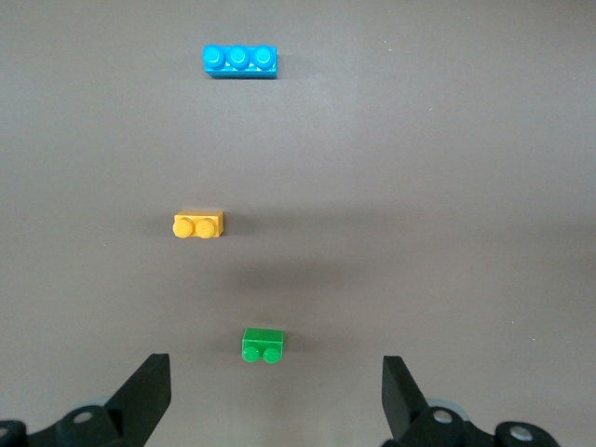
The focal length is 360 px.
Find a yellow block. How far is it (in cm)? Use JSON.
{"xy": [191, 223], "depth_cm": 50.1}
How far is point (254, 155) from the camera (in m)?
0.53
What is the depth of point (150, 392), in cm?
12.9
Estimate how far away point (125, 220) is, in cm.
54.7
